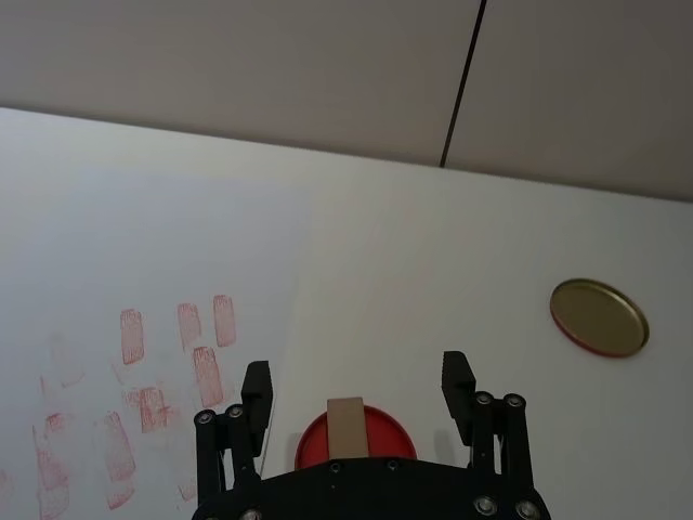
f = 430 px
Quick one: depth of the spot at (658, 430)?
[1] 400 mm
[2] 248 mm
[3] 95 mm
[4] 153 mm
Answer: 2
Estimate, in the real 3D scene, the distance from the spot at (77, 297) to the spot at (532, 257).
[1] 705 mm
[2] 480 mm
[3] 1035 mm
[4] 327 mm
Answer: 4
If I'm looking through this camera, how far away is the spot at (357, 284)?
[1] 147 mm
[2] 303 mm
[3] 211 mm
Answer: 2
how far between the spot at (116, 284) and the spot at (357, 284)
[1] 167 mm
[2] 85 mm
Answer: 1
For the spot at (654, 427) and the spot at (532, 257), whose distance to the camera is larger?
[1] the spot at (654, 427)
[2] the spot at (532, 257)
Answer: 2
